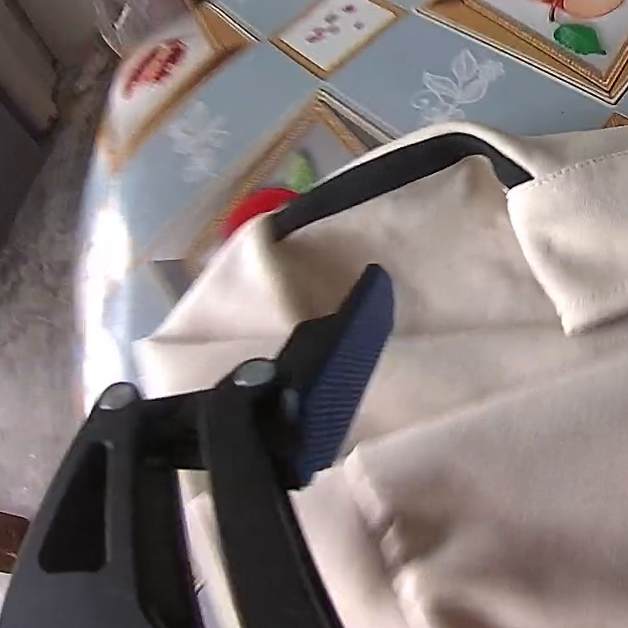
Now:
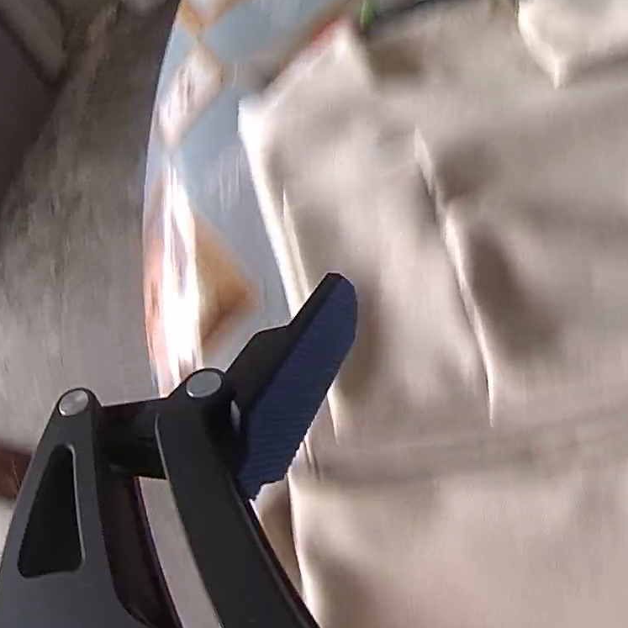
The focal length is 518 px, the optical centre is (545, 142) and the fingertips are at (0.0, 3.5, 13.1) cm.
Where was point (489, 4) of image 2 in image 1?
[464, 181]
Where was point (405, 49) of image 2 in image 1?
[338, 256]
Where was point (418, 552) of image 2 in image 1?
out of view
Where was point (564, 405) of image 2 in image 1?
out of view
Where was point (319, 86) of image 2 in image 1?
[221, 320]
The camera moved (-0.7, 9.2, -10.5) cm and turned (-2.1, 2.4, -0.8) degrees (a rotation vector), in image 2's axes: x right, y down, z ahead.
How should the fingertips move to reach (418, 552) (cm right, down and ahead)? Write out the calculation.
Match in image 1: out of view, so can't triangulate
Depth by eye ≈ 14.1 cm
Right of the camera ≈ -4.7 cm
Down from the camera ≈ 15.0 cm
From the fingertips = (right, down, depth) - fingertips = (-4.7, 15.0, 14.1) - (0.0, 3.5, 13.1) = (-4.7, 11.5, 1.0) cm
Between the fingers? no
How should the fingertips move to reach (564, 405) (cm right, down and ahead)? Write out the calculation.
Match in image 1: out of view, so can't triangulate
Depth by eye ≈ 17.9 cm
Right of the camera ≈ 0.7 cm
Down from the camera ≈ 10.0 cm
From the fingertips = (right, down, depth) - fingertips = (0.7, 10.0, 17.9) - (0.0, 3.5, 13.1) = (0.7, 6.5, 4.8) cm
Between the fingers? no
